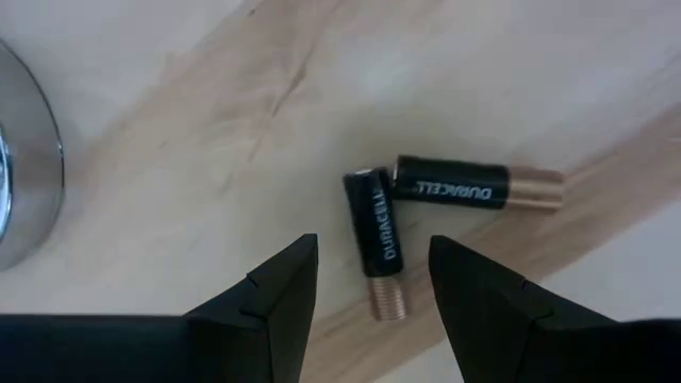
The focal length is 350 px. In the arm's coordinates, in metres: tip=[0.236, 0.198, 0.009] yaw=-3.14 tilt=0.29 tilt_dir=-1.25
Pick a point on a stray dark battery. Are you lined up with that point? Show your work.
Stray dark battery: pixel (367, 182)
Spot straight below the gripper: (375, 255)
Error right in the picture ≈ -0.002 m
Error up in the picture ≈ 0.023 m
Picture right, in the arm's axes = (cos(yaw), sin(yaw)) = (cos(-3.14), sin(-3.14)) = (-1.000, -0.002)
Picture up, in the arm's axes = (-sin(yaw), cos(yaw)) = (0.002, -1.000)
Move = error right * picture right + error up * picture up = -0.002 * (-1.000, -0.002) + 0.023 * (0.002, -1.000) = (0.002, -0.023) m
Goal = tip + move = (0.236, 0.198) + (0.002, -0.023) = (0.238, 0.175) m
Length of the move = sqrt(0.002^2 + (-0.023)^2) = 0.023 m
Lined up (within 0.02 m)? 0.023 >= 0.02, so no
